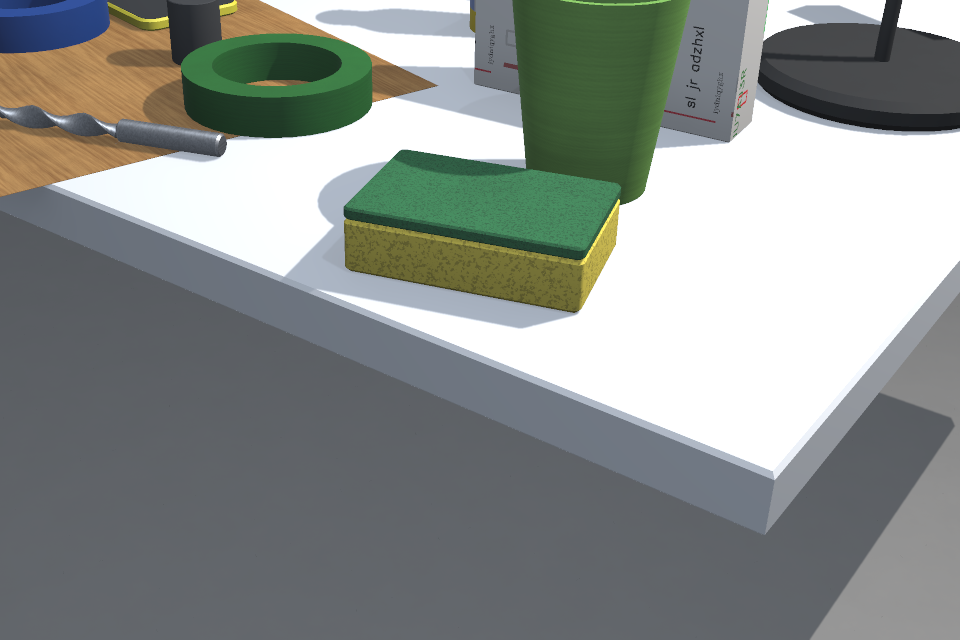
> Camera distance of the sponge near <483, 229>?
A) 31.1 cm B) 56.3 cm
B)
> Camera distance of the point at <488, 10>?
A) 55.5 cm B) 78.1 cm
B)
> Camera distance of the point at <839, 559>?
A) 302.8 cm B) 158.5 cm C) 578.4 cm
B)
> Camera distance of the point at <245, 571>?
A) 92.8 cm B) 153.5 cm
B)
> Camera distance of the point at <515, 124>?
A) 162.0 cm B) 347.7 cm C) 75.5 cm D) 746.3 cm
C)
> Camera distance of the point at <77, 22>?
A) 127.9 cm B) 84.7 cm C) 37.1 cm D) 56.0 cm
B)
